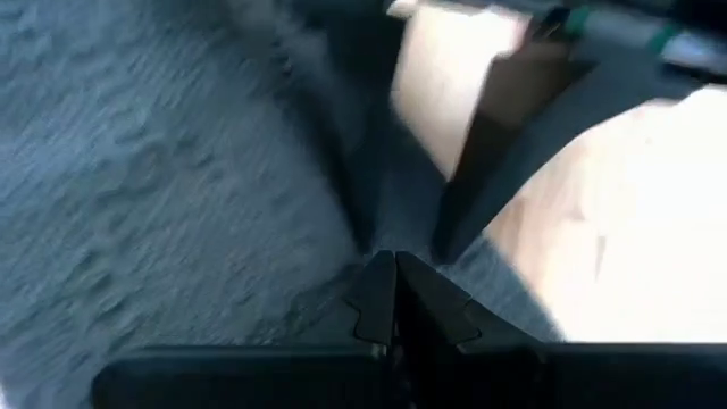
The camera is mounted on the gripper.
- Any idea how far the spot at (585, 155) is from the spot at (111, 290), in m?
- 0.185 meters
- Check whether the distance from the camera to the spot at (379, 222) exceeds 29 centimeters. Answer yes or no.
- no
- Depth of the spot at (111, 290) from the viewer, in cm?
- 10.7 centimeters
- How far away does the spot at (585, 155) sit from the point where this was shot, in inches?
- 6.3 inches
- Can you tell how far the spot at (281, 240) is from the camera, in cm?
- 11.8 centimeters
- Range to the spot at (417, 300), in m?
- 0.077 meters
